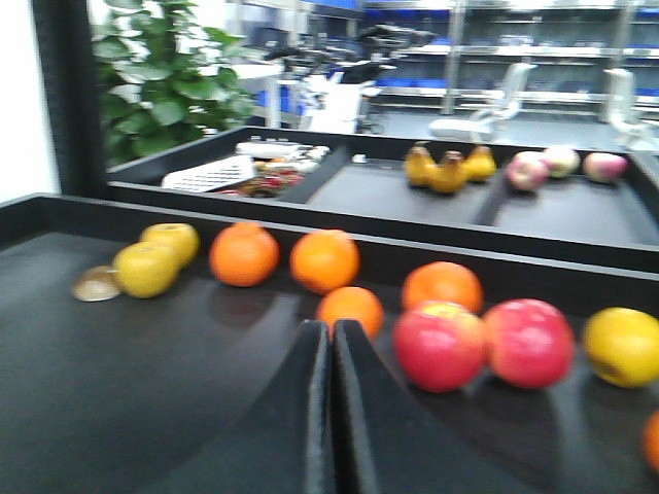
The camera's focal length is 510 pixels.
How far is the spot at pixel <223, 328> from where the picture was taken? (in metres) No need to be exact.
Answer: Its depth is about 0.66 metres.
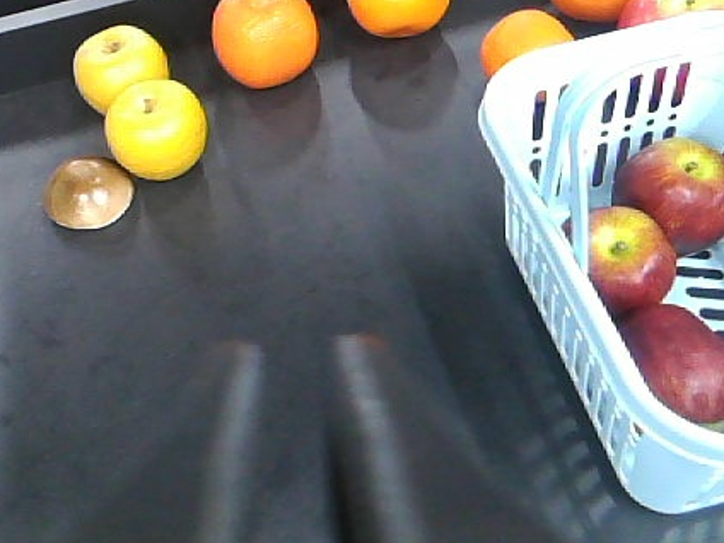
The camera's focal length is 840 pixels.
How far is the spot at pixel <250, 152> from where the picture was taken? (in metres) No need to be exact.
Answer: Its depth is about 0.70 metres.
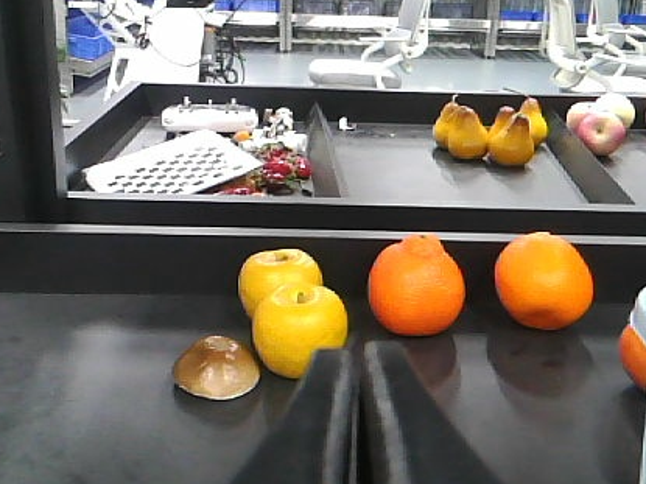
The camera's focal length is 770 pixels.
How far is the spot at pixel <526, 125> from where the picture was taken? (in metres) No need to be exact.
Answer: Its depth is about 1.25 metres.
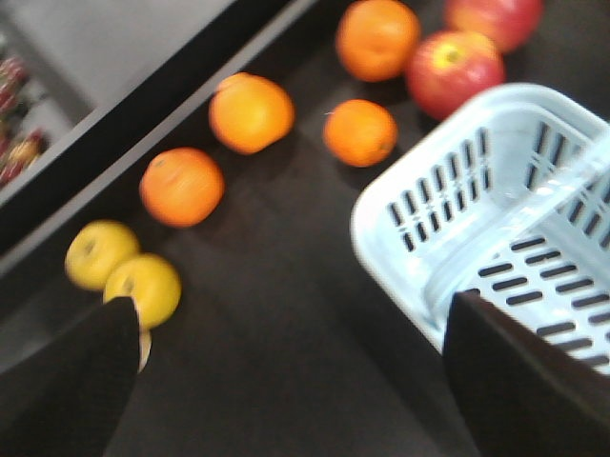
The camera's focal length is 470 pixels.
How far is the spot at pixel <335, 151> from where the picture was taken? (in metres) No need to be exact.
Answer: Its depth is about 0.54 metres.
